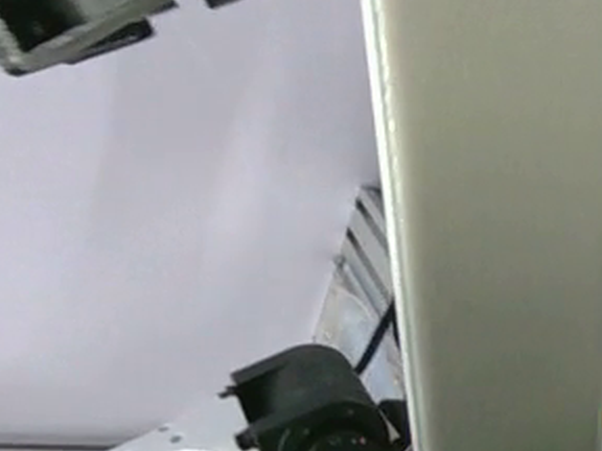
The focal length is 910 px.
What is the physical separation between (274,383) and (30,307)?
344mm

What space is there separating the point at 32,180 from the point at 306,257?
224mm

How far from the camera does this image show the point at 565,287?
7.9cm

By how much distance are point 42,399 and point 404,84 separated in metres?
0.81

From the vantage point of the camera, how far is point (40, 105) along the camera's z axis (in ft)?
2.37

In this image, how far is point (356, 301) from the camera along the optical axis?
2.565ft

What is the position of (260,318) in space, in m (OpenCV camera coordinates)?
(-0.034, 0.085, 0.848)

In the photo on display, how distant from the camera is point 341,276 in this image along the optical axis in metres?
0.83

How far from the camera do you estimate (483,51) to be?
2.68 inches

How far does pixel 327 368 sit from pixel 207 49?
312 mm

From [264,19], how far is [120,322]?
0.28 metres

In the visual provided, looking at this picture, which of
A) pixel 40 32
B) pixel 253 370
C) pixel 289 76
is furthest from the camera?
pixel 289 76

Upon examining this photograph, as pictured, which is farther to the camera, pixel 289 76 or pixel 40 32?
pixel 289 76

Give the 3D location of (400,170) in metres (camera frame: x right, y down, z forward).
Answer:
(0.008, -0.004, 0.074)

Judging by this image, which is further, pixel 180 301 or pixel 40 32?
pixel 180 301

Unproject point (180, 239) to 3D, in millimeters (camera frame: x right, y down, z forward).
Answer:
(-94, 13, 794)

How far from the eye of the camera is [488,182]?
0.241 feet

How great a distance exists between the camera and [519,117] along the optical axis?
0.231 ft

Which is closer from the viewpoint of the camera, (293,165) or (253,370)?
(253,370)

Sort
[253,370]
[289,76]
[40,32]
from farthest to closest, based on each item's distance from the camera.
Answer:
1. [289,76]
2. [253,370]
3. [40,32]

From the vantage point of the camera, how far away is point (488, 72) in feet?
0.23

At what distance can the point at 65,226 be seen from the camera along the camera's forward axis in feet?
2.52
